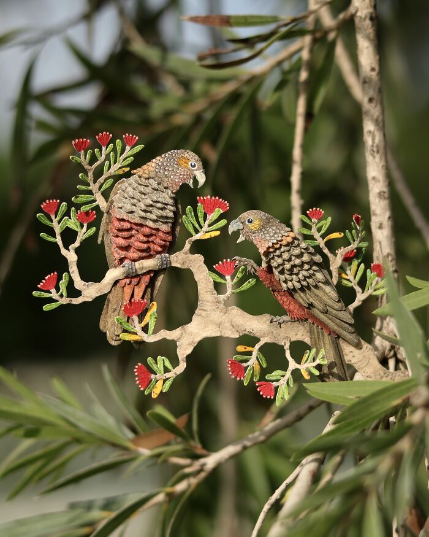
Between the flowering sprig at (277, 375) and the green leaf at (235, 19), which is nearer the lens?
Answer: the flowering sprig
Between the point at (380, 171) and the point at (141, 292), which is nearer the lens?
Answer: the point at (141, 292)
I'd like the distance from the camera to the kaka parrot sculpture at (143, 228).
Answer: 46.3 cm
